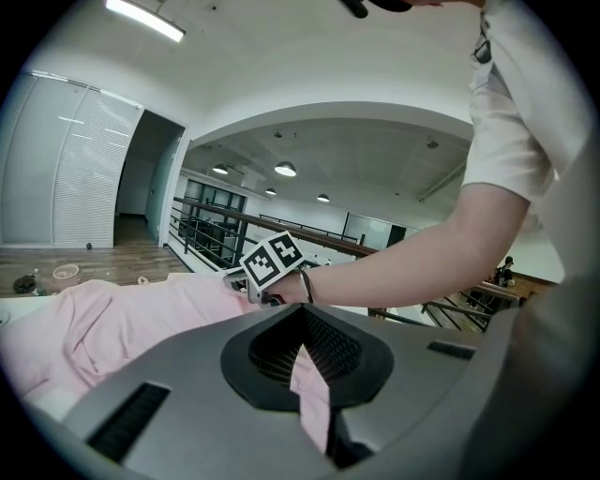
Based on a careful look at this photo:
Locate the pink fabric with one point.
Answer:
(309, 385)

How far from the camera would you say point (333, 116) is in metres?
1.102

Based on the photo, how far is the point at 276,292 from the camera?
24.7 cm

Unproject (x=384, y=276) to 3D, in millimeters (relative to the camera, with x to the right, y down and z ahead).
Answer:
(120, 56, 174)

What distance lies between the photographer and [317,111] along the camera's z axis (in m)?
1.076

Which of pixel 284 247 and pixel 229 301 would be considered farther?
pixel 229 301

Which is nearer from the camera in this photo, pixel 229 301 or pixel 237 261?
pixel 229 301

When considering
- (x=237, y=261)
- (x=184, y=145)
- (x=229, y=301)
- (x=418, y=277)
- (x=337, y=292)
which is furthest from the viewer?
(x=184, y=145)

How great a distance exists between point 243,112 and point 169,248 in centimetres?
259.7

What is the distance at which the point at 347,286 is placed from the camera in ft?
0.662

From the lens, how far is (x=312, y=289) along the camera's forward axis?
0.229m

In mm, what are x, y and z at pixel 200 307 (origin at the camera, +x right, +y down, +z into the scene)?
(-254, 186, 296)

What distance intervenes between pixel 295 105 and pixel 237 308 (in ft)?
5.416

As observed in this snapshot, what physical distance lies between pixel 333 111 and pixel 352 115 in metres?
0.186

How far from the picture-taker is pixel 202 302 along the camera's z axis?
1.050 feet

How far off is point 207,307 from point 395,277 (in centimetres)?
41.7

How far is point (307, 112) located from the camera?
3.700ft

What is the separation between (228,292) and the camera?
40.7 cm
